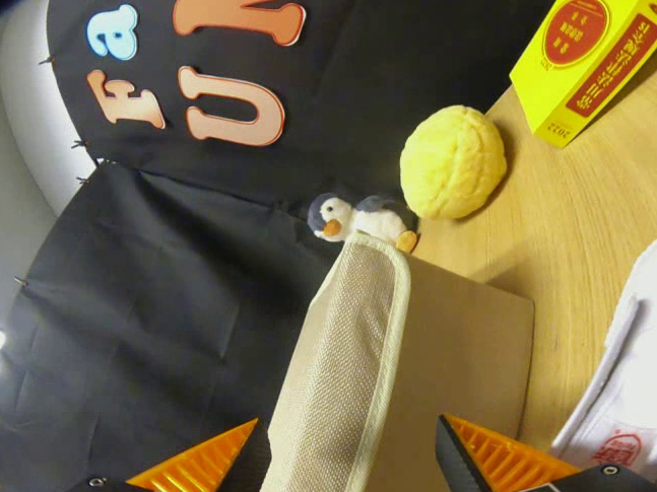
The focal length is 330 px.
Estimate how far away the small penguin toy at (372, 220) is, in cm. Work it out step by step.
Physical size ≈ 18.9 cm
Edge pixels: (308, 211), (408, 226)
Apparent size = √((408 - 308)² + (226 - 211)²) = 101 px
Distance = focal length · physical size / apparent size = 330 · 18.9 / 101 = 61.8 cm
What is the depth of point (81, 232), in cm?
97.6
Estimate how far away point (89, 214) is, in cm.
99.8
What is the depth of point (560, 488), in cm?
6.2
